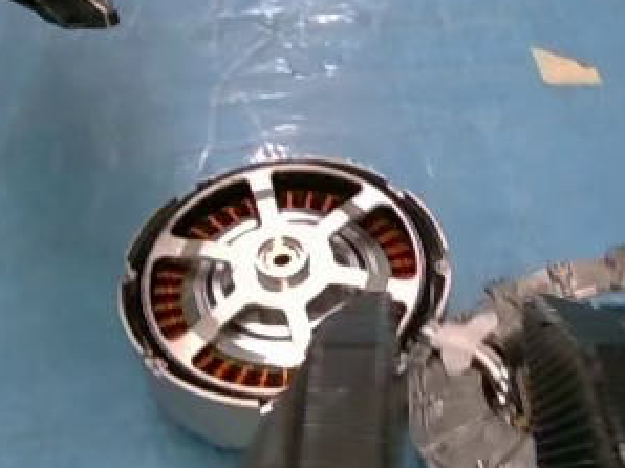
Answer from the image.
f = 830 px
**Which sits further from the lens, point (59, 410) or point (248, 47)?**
point (248, 47)

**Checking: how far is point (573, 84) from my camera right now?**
351 mm

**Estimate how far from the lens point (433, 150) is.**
325 mm

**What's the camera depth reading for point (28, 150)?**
339 mm

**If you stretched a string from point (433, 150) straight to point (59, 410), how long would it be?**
167 mm

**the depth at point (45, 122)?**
352 mm

